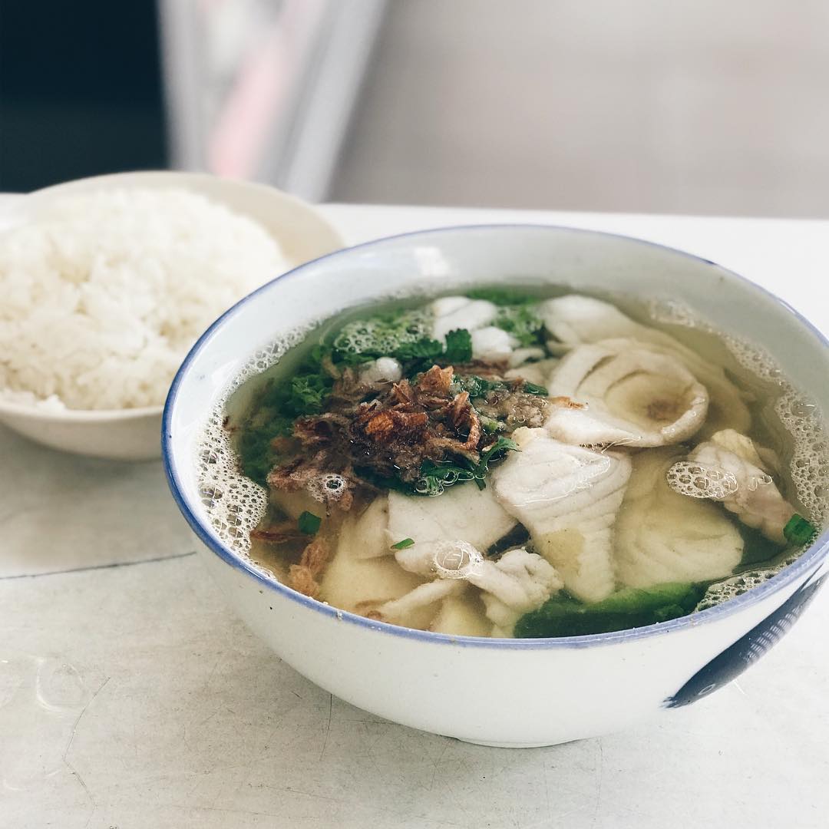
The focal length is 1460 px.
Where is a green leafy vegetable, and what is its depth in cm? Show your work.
Location: (609, 612)
Edges: (515, 629), (702, 595)
Apparent span = sqrt((702 - 515)^2 + (629 - 595)^2) = 190 px
Real span: about 4.7 cm
Depth = focal length * real span / apparent span = 1460 * 4.7 / 190 = 36.1 cm
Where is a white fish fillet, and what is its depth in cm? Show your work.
Location: (618, 325)
Edges: (545, 300), (750, 416)
Apparent span = sqrt((750 - 545)^2 + (416 - 300)^2) = 236 px
Real span: about 7.2 cm
Depth = focal length * real span / apparent span = 1460 * 7.2 / 236 = 44.5 cm
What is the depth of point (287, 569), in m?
0.372
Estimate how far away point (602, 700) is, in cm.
32.6
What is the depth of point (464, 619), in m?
0.357
